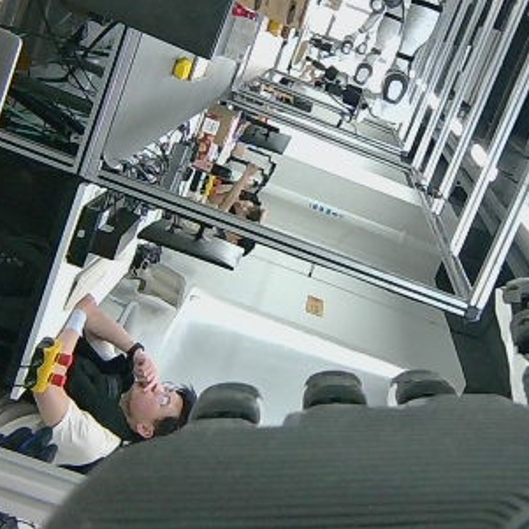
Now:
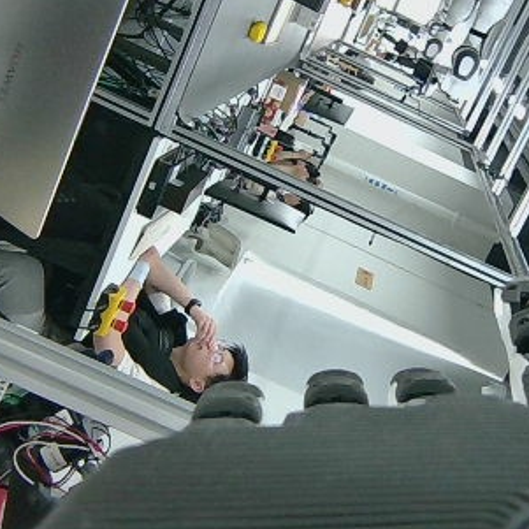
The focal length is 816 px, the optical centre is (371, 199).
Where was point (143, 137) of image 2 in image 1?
[69, 185]
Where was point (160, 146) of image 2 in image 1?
[87, 193]
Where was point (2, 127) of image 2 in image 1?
out of view
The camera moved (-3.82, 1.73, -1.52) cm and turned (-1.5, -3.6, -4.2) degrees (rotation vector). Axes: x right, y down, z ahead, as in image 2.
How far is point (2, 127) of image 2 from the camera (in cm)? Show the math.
Same point in image 1: out of view, so can't triangulate
Depth by eye ≈ 92.4 cm
